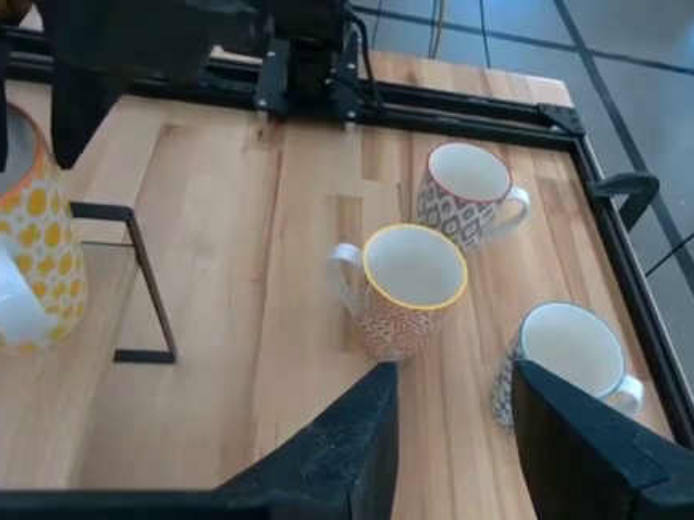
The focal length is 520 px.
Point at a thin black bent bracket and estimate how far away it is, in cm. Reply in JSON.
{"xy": [87, 210], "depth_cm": 28.8}
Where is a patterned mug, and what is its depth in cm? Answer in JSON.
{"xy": [413, 280], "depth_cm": 44.1}
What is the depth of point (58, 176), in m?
0.23
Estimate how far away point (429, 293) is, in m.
0.44
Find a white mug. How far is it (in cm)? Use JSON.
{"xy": [467, 189], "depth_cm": 50.8}
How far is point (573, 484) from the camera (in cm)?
7.6
